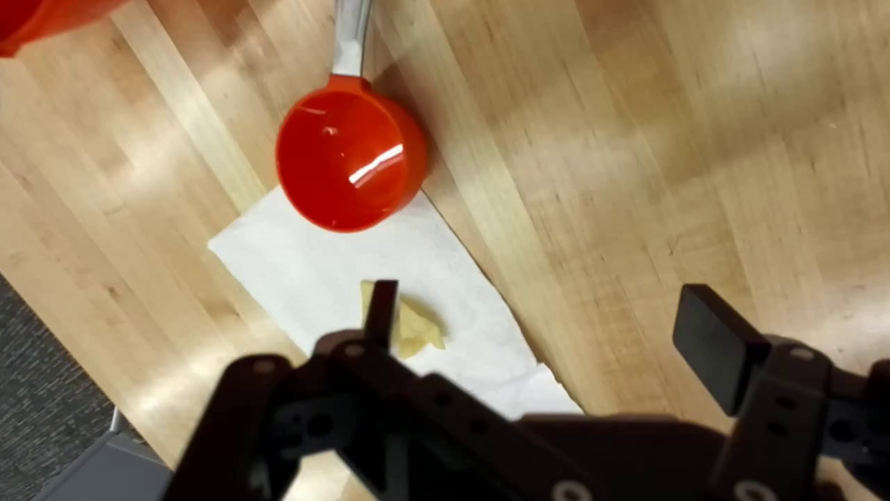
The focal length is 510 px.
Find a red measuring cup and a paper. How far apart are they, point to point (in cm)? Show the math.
Red measuring cup: pixel (350, 148), depth ~ 24.5 cm
Paper: pixel (301, 265), depth ~ 30.1 cm
Offset across the image ~ 7.0 cm
Depth offset = 30.1 - 24.5 = 5.6 cm
Straight-line distance = sqrt(offset across the image**2 + depth offset**2) = sqrt(7.0**2 + 5.6**2) = 9.0 cm
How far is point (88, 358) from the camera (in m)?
0.428
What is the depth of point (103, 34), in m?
0.269
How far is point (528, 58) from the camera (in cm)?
21.2
